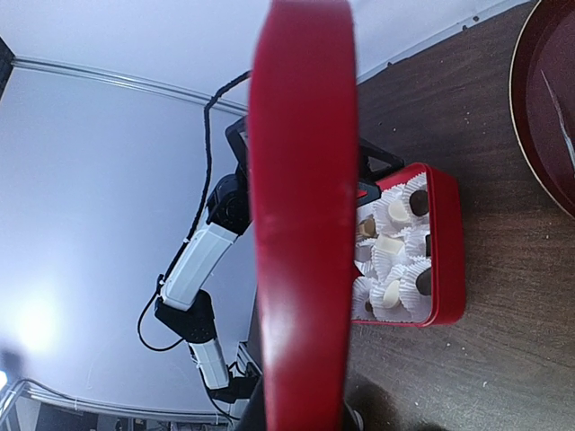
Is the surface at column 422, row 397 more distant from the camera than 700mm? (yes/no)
no
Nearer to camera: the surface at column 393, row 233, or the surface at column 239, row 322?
the surface at column 393, row 233
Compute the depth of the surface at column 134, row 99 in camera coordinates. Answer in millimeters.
~780mm
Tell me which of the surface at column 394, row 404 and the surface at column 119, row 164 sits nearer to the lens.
the surface at column 394, row 404
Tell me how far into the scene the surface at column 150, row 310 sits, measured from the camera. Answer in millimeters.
~803mm
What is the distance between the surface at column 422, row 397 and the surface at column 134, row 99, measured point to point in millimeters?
~969mm
